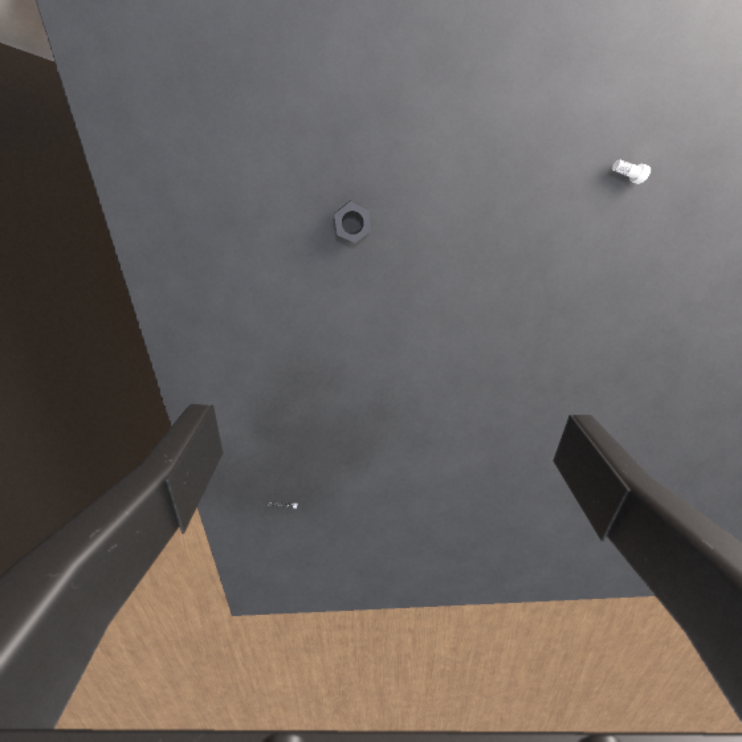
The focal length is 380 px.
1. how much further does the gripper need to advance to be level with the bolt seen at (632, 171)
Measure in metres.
0.300
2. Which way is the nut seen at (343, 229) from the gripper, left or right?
left
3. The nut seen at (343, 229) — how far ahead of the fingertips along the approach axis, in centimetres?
28.7
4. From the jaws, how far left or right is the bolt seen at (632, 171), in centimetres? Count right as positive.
+23.6
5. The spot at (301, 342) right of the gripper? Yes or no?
No
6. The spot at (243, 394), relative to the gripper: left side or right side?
left
